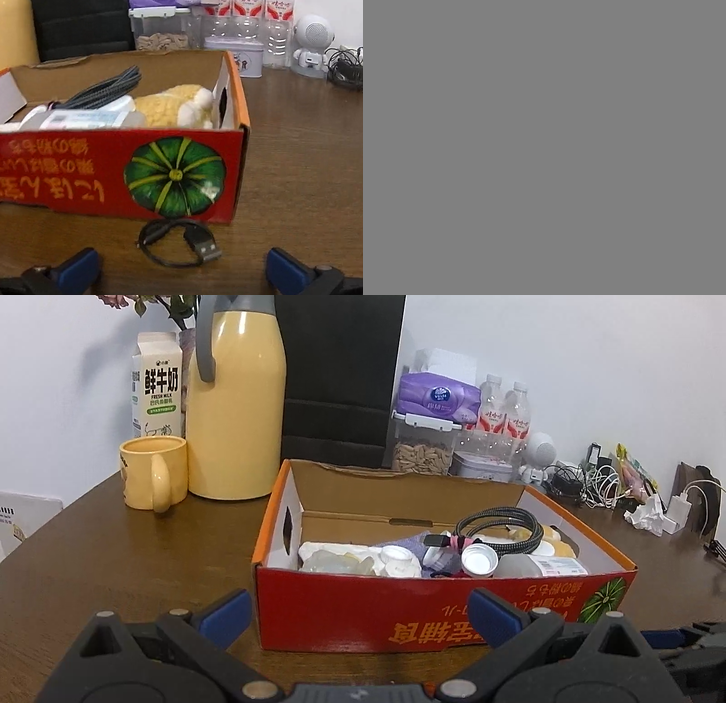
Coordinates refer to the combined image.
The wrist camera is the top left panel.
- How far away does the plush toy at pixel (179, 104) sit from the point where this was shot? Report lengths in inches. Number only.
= 8.3
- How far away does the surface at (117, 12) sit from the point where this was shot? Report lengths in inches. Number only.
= 18.8
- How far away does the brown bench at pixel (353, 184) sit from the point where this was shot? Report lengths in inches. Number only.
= 8.5
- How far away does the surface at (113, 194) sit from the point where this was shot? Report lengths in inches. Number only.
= 6.8
